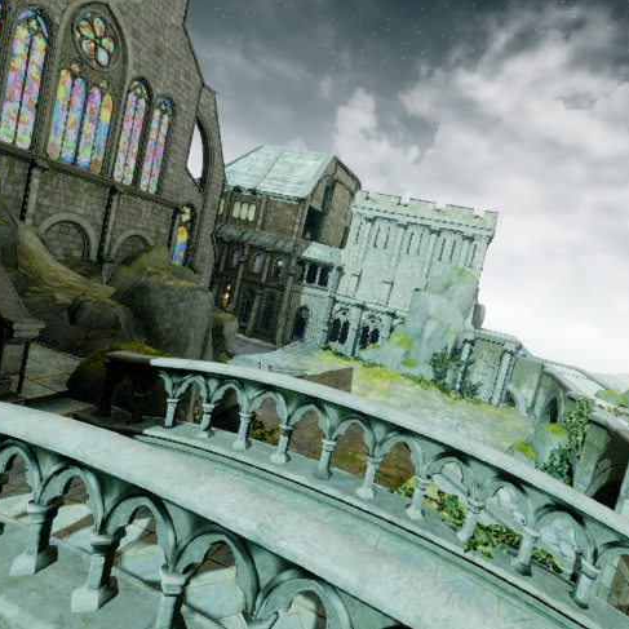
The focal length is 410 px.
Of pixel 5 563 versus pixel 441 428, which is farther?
pixel 441 428

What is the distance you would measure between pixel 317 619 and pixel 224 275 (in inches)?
1614

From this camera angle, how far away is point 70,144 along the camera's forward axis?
33255 millimetres

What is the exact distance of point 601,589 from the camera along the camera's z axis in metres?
7.77

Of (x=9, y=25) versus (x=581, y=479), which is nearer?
(x=581, y=479)

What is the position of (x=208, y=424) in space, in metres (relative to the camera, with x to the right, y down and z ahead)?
(-1.63, 1.71, 6.61)

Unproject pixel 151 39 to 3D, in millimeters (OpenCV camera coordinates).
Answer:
(-10310, -17605, 26767)

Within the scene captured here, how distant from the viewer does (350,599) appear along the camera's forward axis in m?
2.49

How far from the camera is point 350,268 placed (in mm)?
42016

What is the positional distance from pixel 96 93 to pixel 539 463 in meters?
41.3

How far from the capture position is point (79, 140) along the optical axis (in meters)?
24.5

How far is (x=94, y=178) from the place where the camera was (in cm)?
2527

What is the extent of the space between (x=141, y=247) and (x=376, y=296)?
21528 millimetres

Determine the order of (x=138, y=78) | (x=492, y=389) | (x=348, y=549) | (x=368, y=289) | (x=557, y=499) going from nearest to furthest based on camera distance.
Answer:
(x=348, y=549), (x=557, y=499), (x=138, y=78), (x=492, y=389), (x=368, y=289)

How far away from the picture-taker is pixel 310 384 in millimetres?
5989

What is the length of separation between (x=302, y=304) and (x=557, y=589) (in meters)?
37.2

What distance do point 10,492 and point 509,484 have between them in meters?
6.01

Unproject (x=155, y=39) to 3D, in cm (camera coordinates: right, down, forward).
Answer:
(-1016, -1777, 2700)

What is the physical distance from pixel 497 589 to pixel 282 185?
41.7 meters

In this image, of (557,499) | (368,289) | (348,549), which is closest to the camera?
(348,549)

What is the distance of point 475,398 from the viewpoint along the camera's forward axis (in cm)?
3663

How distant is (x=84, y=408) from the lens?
813 centimetres
